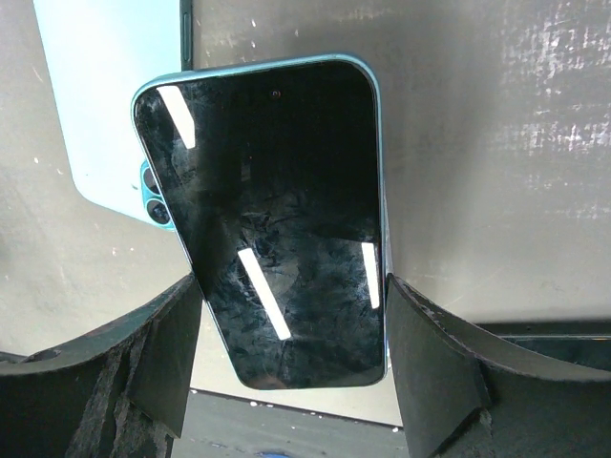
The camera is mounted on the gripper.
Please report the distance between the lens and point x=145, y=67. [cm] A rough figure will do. 15 cm
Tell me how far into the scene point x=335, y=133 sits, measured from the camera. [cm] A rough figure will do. 11 cm
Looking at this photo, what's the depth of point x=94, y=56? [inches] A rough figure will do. 6 in
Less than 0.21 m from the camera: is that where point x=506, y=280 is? yep
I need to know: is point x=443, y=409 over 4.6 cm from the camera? yep
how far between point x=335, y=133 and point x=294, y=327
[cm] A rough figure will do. 8 cm
